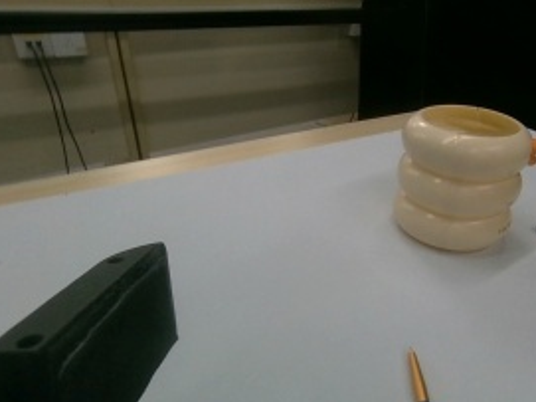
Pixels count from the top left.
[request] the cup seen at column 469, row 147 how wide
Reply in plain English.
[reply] The real-world width of the cup seen at column 469, row 147 is close to 9.8 cm.
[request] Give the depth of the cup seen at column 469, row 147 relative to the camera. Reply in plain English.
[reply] The camera sees the cup seen at column 469, row 147 at a depth of 30.9 cm.
